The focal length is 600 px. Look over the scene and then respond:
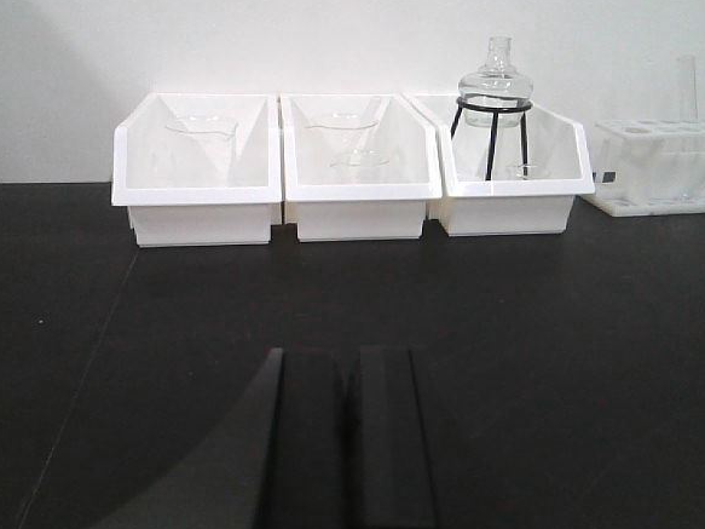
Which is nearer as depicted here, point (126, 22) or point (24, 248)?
point (24, 248)

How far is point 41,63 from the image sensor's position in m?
0.70

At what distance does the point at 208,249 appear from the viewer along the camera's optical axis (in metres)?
0.60

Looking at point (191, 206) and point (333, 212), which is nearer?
point (191, 206)

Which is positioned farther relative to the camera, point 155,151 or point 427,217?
point 427,217

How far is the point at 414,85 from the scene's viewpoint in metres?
0.78

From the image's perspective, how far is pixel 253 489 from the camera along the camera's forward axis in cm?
7.2

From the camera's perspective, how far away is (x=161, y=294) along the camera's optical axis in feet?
1.68

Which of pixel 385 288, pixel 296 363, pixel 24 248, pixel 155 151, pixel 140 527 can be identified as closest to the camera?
pixel 140 527

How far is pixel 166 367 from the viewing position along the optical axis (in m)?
0.42

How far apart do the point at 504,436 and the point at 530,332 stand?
0.13m

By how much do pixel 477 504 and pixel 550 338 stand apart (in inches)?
16.58

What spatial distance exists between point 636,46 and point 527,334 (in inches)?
20.77

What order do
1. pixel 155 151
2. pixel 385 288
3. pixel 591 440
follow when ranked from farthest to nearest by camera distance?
pixel 155 151 → pixel 385 288 → pixel 591 440

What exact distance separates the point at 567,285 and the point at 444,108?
1.065 ft

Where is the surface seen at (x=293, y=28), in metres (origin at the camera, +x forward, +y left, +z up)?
(0.719, 0.072, 0.289)

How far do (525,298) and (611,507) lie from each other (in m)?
0.22

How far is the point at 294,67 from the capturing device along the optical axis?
2.435 feet

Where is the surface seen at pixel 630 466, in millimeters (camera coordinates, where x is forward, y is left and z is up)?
(352, -159, -116)

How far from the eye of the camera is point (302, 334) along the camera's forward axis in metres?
0.46

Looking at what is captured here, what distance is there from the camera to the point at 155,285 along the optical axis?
52.7 cm

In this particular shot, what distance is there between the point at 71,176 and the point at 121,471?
0.54m

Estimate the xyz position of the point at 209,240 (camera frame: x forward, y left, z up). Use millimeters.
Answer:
(601, 144, 24)
